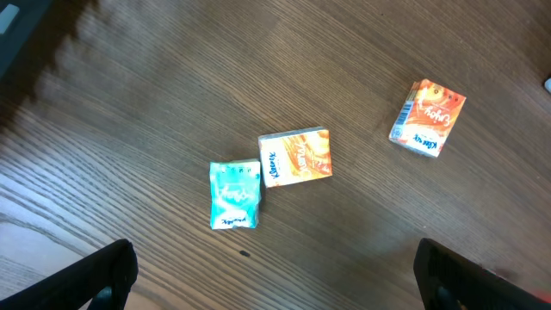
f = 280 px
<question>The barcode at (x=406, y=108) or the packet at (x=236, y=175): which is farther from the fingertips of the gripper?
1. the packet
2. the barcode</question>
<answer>2</answer>
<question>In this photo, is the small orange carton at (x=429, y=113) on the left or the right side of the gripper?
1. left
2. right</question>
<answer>2</answer>
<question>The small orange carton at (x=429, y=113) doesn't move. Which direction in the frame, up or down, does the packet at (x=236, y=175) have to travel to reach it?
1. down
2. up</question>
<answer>2</answer>
